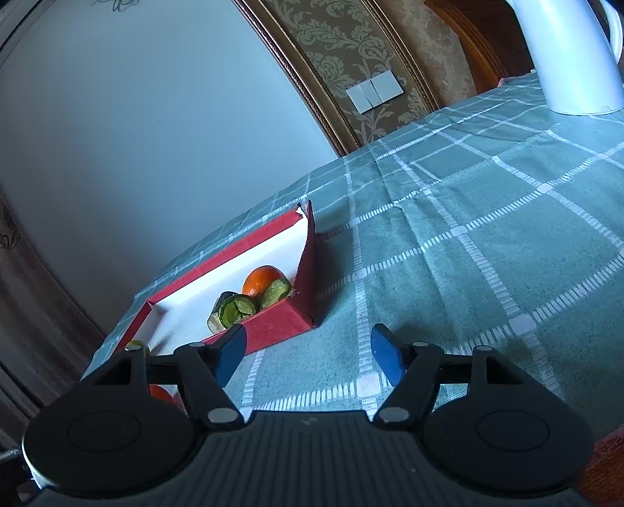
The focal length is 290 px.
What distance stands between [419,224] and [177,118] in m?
0.875

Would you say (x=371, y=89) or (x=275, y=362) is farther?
(x=371, y=89)

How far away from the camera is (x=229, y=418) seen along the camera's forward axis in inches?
2.16

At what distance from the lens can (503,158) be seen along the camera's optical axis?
0.820ft

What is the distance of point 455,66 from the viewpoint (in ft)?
2.687

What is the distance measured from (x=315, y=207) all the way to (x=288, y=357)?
0.287 meters

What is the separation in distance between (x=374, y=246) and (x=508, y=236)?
0.396 feet

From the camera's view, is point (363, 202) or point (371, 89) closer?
point (363, 202)

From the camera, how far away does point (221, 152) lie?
86.7cm

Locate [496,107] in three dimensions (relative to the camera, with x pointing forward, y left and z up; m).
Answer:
(0.386, -0.332, 0.268)

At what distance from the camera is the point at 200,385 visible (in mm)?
68

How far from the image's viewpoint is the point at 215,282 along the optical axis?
0.405 m

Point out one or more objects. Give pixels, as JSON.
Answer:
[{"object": "white jug", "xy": [568, 54]}]

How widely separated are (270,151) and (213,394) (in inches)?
35.88

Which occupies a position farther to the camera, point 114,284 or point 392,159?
point 114,284

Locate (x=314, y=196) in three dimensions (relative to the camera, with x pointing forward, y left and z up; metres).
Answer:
(0.498, -0.010, 0.108)

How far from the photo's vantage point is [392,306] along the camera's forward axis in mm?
186

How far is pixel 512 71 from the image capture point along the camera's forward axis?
27.64 inches
